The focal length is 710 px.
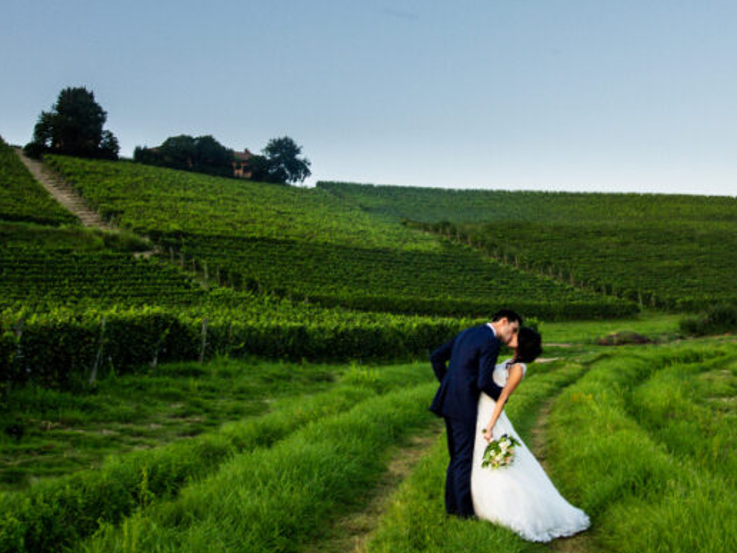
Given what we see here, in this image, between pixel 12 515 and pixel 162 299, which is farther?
pixel 162 299

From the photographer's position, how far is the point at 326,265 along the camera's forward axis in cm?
5510

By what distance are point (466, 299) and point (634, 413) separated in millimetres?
36610

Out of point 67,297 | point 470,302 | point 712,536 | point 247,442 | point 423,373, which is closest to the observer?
point 712,536

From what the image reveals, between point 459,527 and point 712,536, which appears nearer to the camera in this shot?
point 712,536

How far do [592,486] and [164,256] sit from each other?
47.4 metres

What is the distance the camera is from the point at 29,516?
260 inches

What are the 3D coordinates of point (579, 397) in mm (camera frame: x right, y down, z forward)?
(3884, 2219, 12933)

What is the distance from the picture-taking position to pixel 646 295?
5278 centimetres

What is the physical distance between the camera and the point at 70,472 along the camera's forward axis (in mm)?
9867

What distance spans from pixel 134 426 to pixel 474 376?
8557 mm

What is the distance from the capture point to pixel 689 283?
2223 inches

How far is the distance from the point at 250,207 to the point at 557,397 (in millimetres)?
64352

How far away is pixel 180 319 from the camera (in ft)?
71.3

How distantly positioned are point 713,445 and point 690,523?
4.04 meters

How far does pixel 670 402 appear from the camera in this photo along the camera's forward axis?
40.3ft

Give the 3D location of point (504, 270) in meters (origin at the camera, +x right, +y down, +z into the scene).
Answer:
(12.45, -0.48, 63.48)

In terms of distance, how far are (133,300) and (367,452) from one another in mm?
29060

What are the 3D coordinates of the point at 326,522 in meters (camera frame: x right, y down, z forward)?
(-0.32, 2.15, 6.75)

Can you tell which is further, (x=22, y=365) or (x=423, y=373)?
(x=423, y=373)

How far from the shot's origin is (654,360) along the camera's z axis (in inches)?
899

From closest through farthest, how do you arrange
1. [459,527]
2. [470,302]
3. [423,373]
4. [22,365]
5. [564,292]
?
[459,527] → [22,365] → [423,373] → [470,302] → [564,292]

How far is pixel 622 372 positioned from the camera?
18508 millimetres
